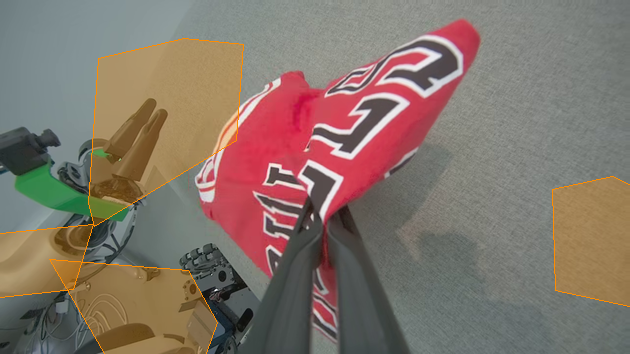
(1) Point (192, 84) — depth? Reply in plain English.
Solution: 375 mm or so.
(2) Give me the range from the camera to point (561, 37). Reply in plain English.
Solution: The depth is 177 mm.
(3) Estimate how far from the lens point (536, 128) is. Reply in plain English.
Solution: 174 mm or so.
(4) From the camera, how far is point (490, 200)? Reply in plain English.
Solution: 179 mm from the camera.
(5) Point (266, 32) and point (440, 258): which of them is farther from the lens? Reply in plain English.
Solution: It's point (266, 32).
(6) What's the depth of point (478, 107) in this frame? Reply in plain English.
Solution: Roughly 193 mm from the viewpoint.
